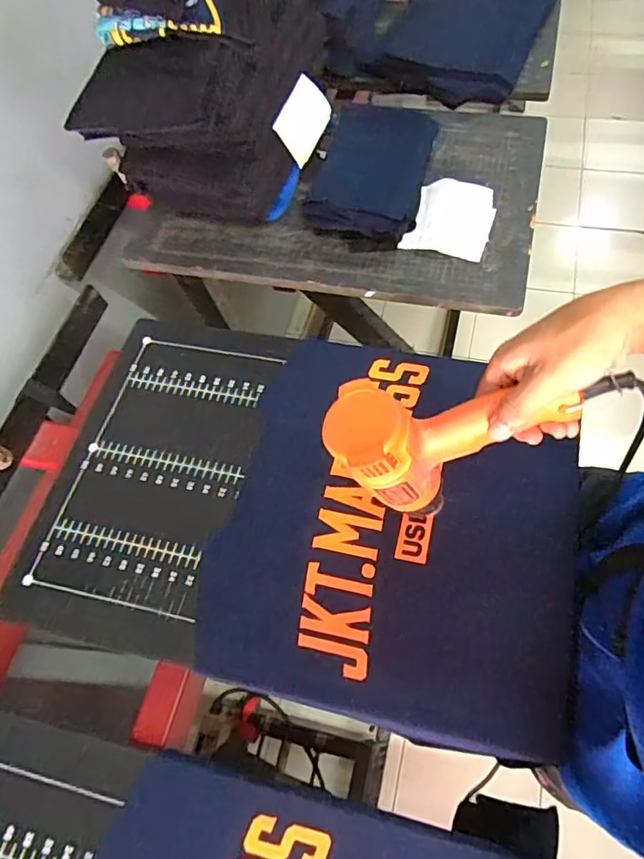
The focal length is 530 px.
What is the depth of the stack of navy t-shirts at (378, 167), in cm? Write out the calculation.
Opposite edges: (384, 107), (351, 239)
Real size ≈ 21.3 cm
Size in pixels = √((384 - 351)² + (239 - 107)²) = 136 px
Distance = focal length × real size / size in pixels = 530 × 21.3 / 136 = 83.0 cm
